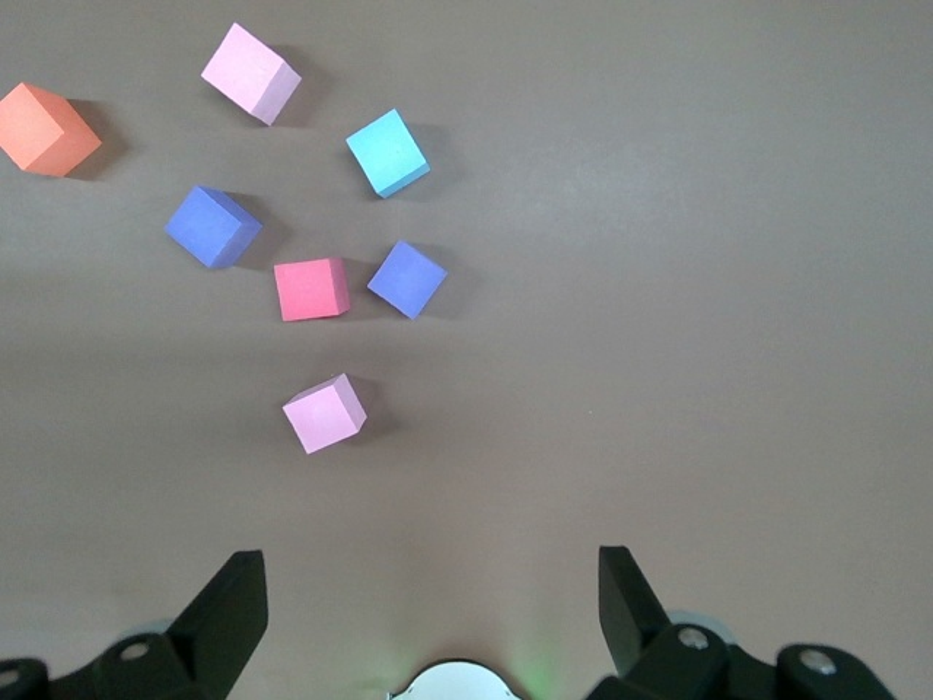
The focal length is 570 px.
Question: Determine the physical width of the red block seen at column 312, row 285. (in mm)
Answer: 71 millimetres.

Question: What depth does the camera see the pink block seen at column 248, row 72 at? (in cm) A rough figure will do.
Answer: 55 centimetres.

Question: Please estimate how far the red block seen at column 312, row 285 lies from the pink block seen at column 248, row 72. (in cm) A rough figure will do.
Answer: 22 centimetres.

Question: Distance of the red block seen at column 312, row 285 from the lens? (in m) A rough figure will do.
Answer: 0.59 metres.

